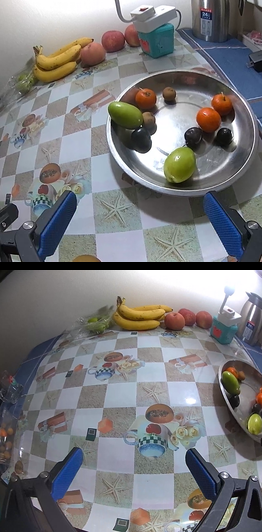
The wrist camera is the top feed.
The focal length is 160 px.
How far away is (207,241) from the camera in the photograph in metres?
0.140

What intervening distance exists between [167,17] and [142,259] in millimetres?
470

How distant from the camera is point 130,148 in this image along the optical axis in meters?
0.242

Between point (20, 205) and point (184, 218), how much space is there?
0.295 m

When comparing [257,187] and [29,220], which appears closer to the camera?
[257,187]

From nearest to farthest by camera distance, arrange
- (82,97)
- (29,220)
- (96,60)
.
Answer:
1. (29,220)
2. (82,97)
3. (96,60)

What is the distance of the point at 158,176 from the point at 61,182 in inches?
6.33

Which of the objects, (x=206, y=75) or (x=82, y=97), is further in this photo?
(x=82, y=97)

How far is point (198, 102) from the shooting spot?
0.270 metres

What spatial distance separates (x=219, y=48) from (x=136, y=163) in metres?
0.425

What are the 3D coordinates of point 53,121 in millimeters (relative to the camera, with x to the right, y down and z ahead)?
(-178, -26, 332)

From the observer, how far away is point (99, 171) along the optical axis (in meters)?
0.236

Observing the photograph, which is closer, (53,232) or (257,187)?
(53,232)

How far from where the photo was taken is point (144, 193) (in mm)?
201

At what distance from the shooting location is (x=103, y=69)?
0.403 meters

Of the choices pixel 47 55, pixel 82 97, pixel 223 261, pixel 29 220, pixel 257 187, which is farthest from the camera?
pixel 47 55

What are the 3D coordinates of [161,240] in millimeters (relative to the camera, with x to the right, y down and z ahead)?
(37, 133, 157)

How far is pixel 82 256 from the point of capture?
0.158 metres

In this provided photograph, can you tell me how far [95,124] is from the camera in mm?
294

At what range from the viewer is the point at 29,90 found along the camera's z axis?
0.470m

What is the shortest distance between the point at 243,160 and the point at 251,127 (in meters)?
0.058

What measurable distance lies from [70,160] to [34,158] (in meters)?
0.101

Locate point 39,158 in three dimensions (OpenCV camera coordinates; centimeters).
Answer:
(-19.0, 5.0, 28.2)
